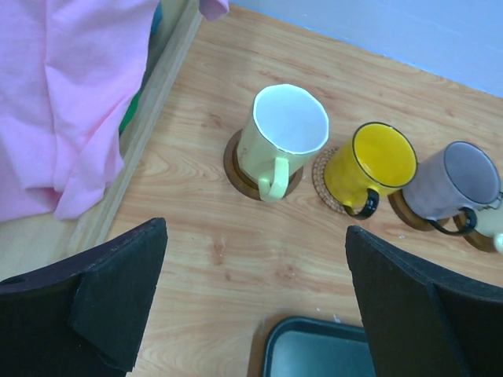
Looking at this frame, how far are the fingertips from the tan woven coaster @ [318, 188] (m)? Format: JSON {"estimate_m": 0.292}
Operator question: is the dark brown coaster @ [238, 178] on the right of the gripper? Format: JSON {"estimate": false}
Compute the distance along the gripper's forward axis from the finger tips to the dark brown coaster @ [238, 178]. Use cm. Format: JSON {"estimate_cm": 18.4}
